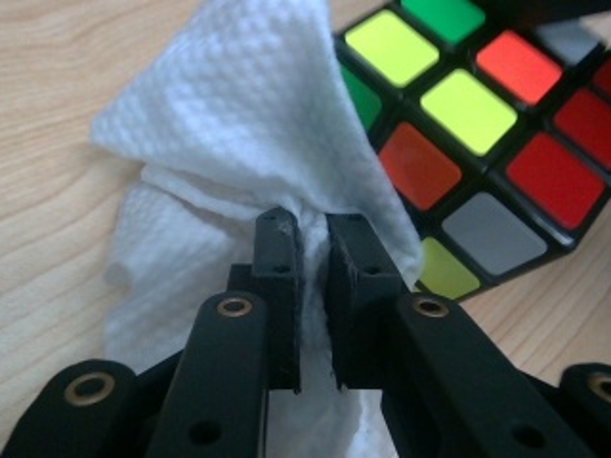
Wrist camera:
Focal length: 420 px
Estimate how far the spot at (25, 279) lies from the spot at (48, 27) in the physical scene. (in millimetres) 89
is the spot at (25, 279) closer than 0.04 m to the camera no
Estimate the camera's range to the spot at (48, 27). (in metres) 0.131
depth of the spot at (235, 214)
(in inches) 3.7
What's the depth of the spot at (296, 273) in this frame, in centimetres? 7.1
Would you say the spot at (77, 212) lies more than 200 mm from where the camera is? no
